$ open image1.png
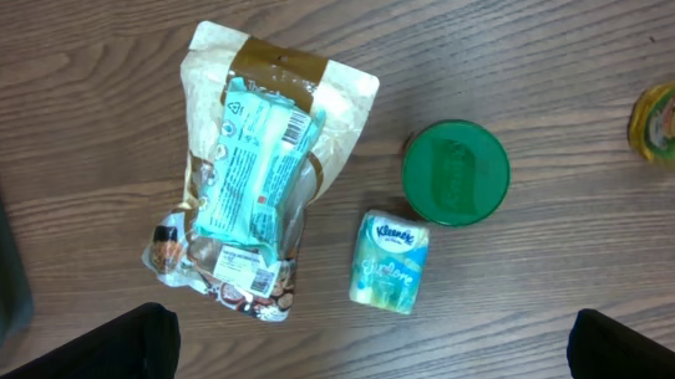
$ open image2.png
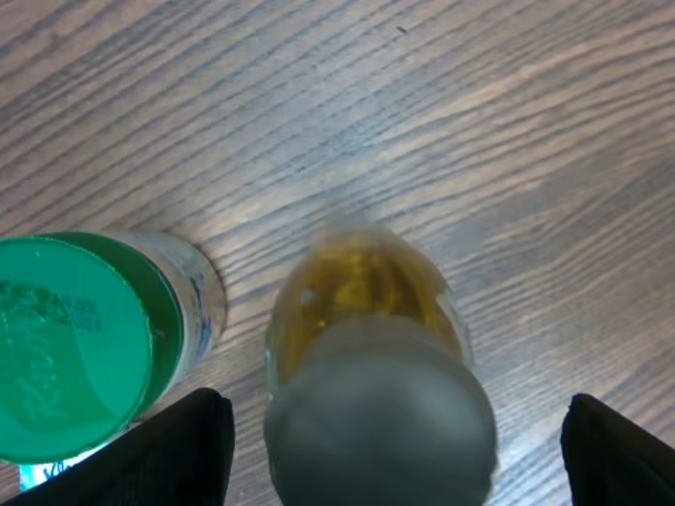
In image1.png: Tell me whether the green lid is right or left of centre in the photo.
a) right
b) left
a
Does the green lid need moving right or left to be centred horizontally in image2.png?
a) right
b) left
a
